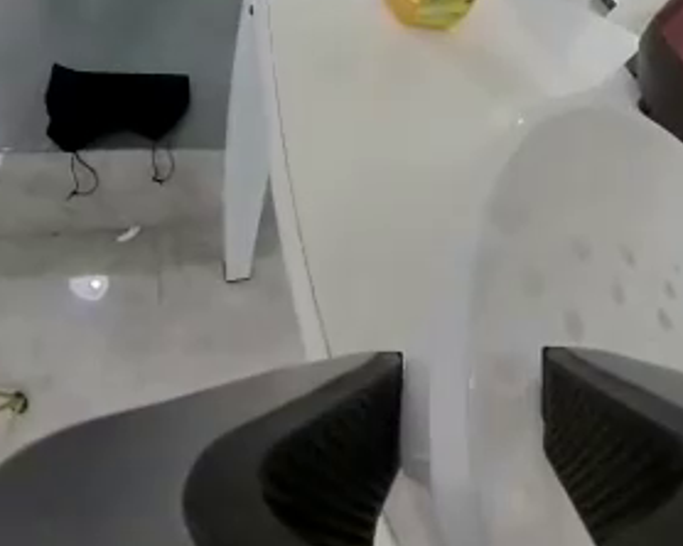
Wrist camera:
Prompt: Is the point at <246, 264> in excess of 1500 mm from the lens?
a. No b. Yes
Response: a

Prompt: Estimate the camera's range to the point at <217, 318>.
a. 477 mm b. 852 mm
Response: b

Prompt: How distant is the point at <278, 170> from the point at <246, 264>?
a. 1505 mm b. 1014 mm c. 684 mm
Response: c

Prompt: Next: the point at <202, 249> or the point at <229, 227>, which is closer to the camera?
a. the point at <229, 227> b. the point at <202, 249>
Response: a

